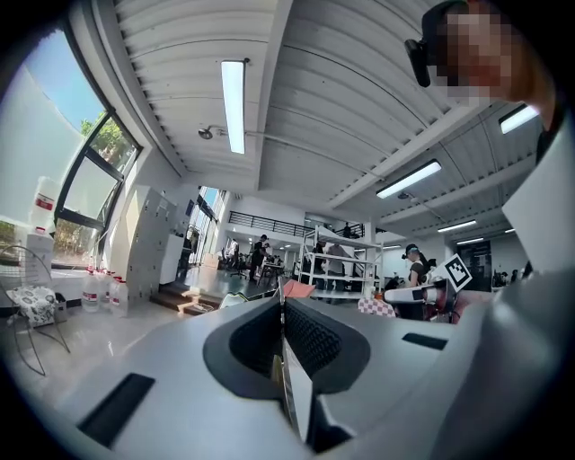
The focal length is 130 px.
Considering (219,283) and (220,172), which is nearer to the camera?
(220,172)

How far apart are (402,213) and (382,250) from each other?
1298 millimetres

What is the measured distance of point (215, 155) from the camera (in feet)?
7.359

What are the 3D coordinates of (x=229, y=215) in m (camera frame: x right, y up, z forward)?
(-2.190, 0.631, 5.074)

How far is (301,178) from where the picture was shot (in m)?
2.689

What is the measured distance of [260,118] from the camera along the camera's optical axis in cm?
128.1

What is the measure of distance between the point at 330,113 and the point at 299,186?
1.794 metres

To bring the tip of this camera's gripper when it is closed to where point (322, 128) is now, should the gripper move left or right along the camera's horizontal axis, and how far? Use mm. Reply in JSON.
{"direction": "right", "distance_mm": 484}

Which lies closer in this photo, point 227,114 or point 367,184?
point 227,114

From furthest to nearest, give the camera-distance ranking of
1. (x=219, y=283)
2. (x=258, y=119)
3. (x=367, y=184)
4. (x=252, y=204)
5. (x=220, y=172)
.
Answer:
1. (x=252, y=204)
2. (x=219, y=283)
3. (x=220, y=172)
4. (x=367, y=184)
5. (x=258, y=119)

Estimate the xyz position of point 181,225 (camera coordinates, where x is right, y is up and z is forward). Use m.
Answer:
(-2.846, 0.146, 3.205)

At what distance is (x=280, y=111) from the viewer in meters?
1.344

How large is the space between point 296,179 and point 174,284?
11.439 feet

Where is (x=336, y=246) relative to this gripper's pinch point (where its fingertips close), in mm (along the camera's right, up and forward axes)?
(1272, -334, 3157)

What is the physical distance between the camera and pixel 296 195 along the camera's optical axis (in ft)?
10.811

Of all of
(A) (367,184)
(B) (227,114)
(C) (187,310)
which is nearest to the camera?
(B) (227,114)

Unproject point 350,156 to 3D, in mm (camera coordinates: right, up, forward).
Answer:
(1042, 1190, 1879)

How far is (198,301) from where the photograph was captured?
2.122m

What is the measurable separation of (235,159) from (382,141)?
2.457 meters

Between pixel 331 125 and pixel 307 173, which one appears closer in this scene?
pixel 331 125

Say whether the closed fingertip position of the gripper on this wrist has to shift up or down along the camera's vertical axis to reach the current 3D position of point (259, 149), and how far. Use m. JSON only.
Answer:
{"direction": "up", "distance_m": 1.253}

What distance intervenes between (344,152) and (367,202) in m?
1.834

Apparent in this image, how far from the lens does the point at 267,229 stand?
5156 mm

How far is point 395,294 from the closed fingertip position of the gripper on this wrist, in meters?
0.208

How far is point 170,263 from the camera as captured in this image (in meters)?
2.244

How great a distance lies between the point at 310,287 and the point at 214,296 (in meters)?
1.932

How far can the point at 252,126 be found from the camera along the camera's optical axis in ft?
5.195
